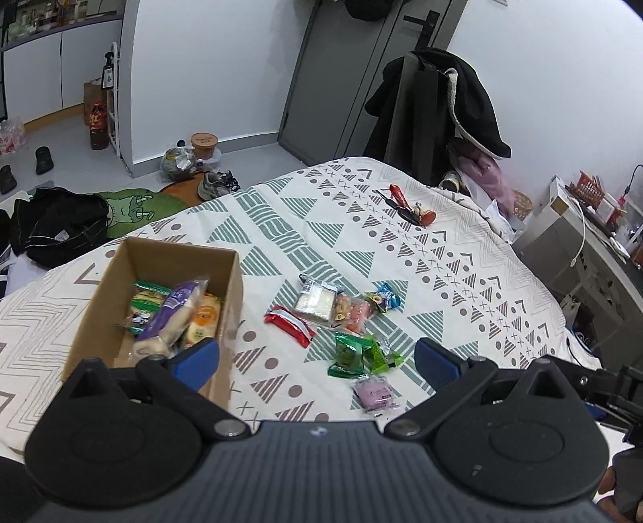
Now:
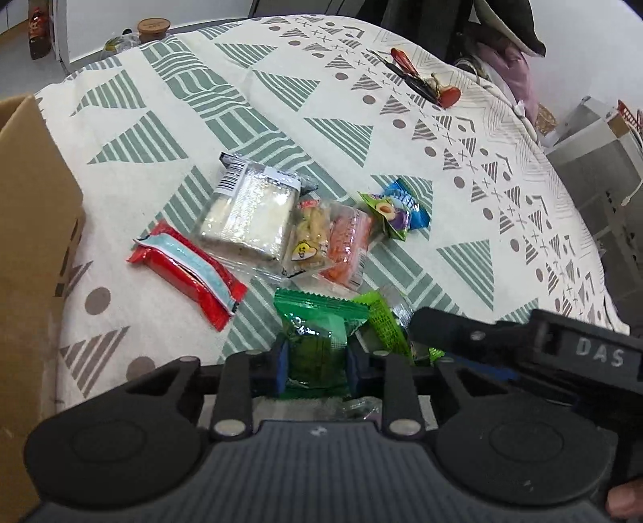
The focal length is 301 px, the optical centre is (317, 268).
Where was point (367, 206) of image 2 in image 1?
[368, 298]
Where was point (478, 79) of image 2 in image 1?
[454, 195]
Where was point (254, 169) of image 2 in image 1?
[316, 282]
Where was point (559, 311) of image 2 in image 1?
[499, 349]
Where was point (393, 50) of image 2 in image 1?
[391, 186]
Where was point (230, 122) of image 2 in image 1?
[299, 255]
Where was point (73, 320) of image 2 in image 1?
[237, 343]
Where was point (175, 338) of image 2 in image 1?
[287, 350]
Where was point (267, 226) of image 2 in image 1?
[323, 307]
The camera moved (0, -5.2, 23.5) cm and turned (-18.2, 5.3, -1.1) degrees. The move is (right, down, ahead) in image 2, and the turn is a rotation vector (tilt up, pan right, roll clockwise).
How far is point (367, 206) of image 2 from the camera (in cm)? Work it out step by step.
In image 1: (368, 298)
Lens distortion: small
With the camera's turn undone = (368, 298) rotated by (18.2, -5.3, 1.1) degrees = (341, 202)
Parallax in x = 341 - 367 = -26 px
Pixels from centre = 341 - 317 = 24 px
Depth = (focal length · move right - pixels from centre · move ahead) / parallax = (301 · 0 - 24 · 23.5) / (-26) = (0 - 564) / (-26) = -564 / (-26) = 21.7 cm
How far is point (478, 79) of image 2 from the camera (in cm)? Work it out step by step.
In image 1: (454, 195)
Lens distortion: too large to triangulate
Depth ≈ 41.4 cm
